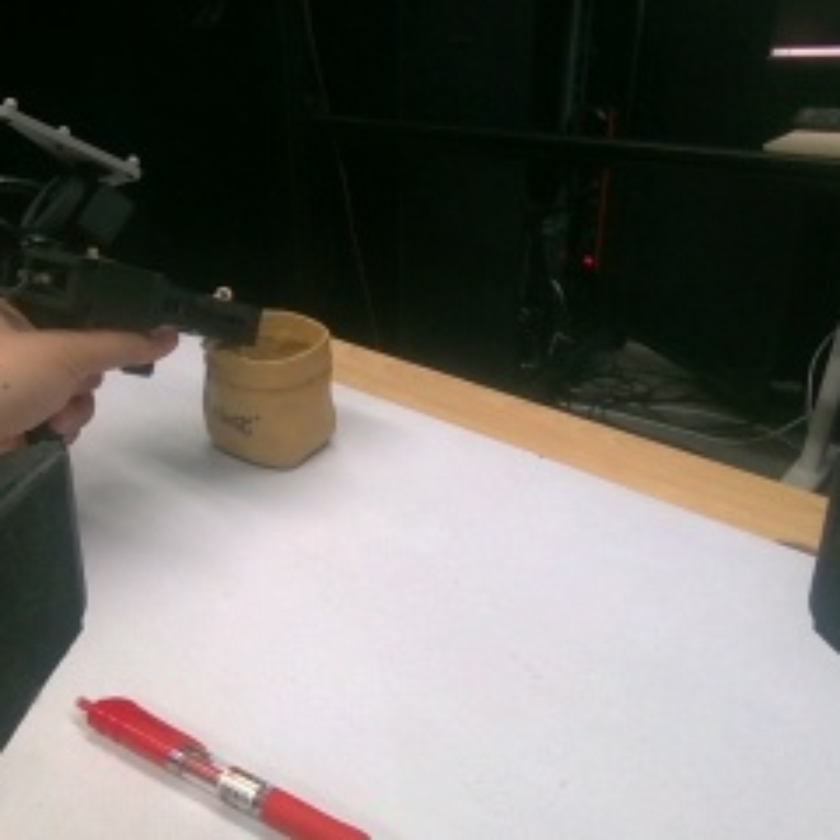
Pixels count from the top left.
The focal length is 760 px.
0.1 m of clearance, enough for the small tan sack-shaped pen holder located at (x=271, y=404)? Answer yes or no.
yes
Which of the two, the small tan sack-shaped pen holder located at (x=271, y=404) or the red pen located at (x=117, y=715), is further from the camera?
the small tan sack-shaped pen holder
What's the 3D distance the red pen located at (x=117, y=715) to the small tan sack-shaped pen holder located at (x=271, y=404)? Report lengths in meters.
around 0.208 m
